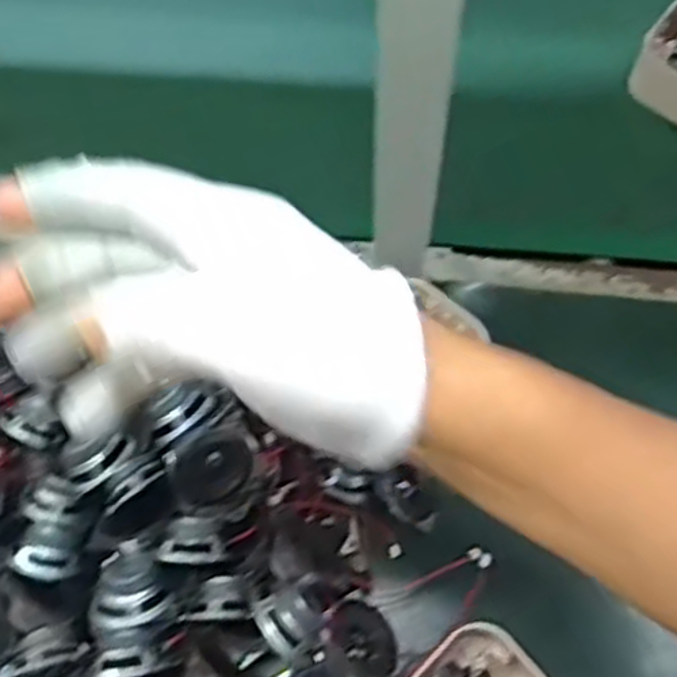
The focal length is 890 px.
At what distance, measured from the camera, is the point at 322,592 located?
1.886ft

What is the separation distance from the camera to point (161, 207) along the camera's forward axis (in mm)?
292

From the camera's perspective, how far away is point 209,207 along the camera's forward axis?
29.7 cm

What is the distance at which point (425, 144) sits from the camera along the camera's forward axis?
0.52 metres

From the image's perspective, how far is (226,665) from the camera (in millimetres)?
589

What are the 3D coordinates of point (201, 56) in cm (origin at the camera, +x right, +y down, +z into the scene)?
(-15.4, -31.5, 95.9)

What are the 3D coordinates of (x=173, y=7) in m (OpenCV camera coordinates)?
(-0.182, -0.364, 0.940)

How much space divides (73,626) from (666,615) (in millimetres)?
357

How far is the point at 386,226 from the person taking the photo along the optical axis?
60.5 centimetres

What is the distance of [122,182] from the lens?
0.29 metres

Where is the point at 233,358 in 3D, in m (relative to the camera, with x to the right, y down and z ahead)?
(-0.032, 0.005, 0.276)

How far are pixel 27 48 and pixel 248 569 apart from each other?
67.7cm

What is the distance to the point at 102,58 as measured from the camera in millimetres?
975

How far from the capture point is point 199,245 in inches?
11.47
